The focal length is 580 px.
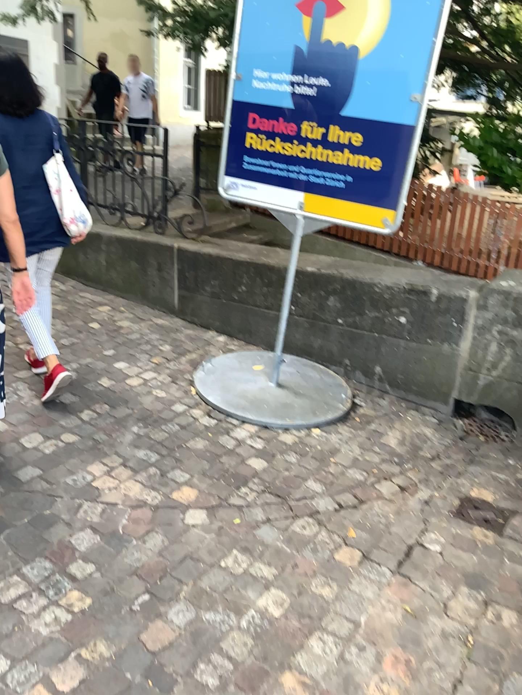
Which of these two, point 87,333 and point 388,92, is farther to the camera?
point 87,333

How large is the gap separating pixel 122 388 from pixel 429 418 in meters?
1.75

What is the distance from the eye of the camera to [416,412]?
11.1 ft

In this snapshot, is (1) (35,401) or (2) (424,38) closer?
(2) (424,38)

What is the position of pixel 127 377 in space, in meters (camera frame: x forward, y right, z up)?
(3.32, -0.76, -0.22)

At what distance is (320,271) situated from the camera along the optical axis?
3.68 metres

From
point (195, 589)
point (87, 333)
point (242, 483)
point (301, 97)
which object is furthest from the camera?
point (87, 333)

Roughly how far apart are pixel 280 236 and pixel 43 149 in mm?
1818

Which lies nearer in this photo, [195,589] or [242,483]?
[195,589]

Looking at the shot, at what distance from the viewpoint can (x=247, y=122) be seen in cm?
312

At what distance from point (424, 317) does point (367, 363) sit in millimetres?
482

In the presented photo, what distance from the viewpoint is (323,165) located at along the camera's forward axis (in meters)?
2.95

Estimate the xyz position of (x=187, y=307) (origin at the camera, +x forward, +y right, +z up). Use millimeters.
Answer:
(4281, -535, 245)

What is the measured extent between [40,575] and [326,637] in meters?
0.95

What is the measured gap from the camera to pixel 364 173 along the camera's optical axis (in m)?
2.86

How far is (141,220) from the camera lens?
4.54 m

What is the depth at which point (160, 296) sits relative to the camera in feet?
14.4

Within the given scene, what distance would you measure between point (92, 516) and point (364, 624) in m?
1.07

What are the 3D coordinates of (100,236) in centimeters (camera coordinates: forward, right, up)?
(456, -125, 82)

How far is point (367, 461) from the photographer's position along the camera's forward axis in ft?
9.18

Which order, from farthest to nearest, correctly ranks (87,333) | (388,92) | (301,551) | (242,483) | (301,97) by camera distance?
(87,333), (301,97), (388,92), (242,483), (301,551)

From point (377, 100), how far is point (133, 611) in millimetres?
2381

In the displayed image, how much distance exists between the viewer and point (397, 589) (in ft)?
6.51
